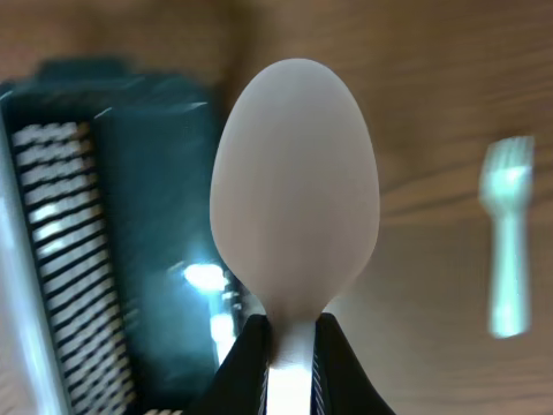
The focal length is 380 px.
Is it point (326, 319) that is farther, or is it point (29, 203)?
point (29, 203)

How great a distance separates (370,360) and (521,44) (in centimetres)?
26.7

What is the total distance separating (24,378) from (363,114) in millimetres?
395

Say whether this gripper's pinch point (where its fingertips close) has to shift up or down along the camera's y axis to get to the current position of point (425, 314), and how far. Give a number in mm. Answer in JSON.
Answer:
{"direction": "down", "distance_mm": 53}

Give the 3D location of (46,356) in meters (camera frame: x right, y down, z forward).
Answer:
(-0.148, 0.096, 0.245)

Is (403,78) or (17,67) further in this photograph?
(17,67)

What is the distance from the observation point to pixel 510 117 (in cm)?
25.7

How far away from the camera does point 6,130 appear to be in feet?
0.715

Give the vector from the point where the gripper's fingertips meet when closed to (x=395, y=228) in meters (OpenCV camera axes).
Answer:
(0.090, -0.018, 0.193)

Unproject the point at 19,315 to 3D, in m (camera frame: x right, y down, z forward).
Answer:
(-0.235, 0.098, 0.347)

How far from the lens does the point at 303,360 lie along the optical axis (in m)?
0.099

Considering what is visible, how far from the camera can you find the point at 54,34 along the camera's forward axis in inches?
11.09

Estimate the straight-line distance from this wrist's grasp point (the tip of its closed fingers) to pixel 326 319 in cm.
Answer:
1.3

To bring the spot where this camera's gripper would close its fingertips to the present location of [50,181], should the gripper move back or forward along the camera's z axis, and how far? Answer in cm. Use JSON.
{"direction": "forward", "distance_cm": 15.4}

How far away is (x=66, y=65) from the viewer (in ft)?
0.668

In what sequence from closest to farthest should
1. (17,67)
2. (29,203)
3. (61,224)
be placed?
(29,203) → (61,224) → (17,67)

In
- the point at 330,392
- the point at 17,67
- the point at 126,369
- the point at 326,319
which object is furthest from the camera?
the point at 126,369

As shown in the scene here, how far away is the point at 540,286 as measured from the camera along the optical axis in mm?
285

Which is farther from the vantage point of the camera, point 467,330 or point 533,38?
point 467,330

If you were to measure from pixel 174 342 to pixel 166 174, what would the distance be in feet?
0.496

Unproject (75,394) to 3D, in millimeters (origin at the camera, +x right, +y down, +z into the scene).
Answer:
(-142, 133, 268)

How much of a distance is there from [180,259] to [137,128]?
0.363 feet

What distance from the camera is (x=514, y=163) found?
0.264 metres

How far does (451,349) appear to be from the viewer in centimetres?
30.8

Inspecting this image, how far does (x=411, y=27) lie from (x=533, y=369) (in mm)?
292

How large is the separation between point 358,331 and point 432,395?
3.56 inches

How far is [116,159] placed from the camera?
29.9cm
